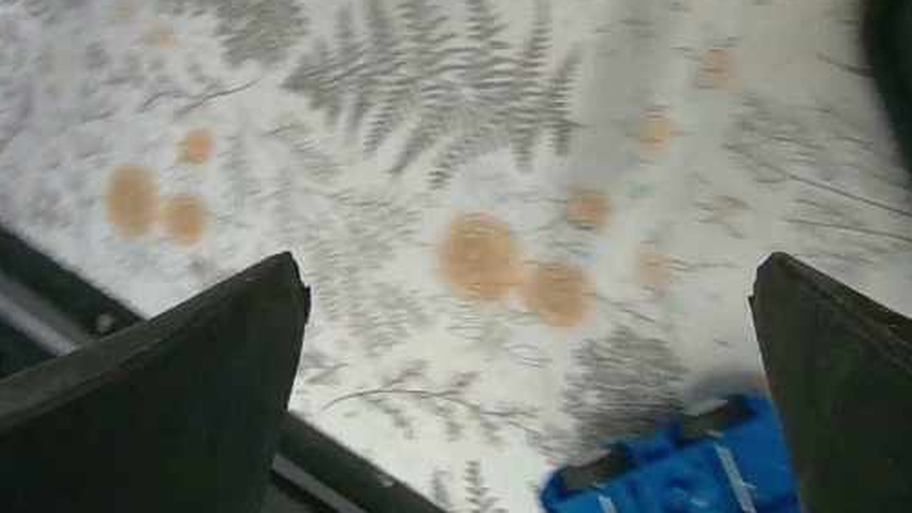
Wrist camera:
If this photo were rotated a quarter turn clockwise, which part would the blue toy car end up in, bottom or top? bottom
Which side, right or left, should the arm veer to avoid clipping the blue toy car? left
